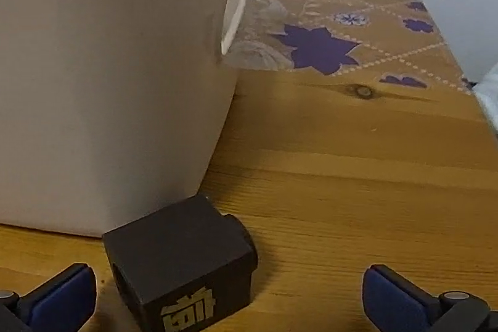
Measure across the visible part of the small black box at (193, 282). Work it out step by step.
Actual size ≈ 4.4 cm
Edges: (158, 210), (214, 324)
Size in the image = √((214 − 158)² + (324 − 210)²) = 127 px
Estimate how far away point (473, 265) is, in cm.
17.6
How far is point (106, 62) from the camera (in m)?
0.120
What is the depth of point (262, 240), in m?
0.189
